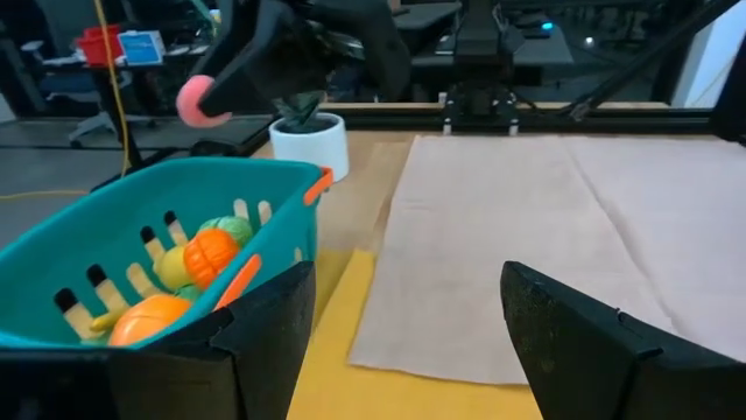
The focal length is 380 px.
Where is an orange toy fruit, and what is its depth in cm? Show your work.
Position in the image: (211, 250)
Edge pixels: (190, 273), (228, 232)
Size in the image = √((228 - 190)² + (273 - 232)²) = 56 px
True size ≈ 4.2 cm
Distance = focal length · true size / size in the image = 380 · 4.2 / 56 = 28.5 cm
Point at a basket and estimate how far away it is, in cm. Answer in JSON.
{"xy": [94, 239], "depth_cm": 28.1}
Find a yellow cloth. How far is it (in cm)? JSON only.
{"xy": [343, 391], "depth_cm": 24.3}
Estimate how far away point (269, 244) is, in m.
0.23
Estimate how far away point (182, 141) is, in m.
3.06
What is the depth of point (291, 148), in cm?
46.8
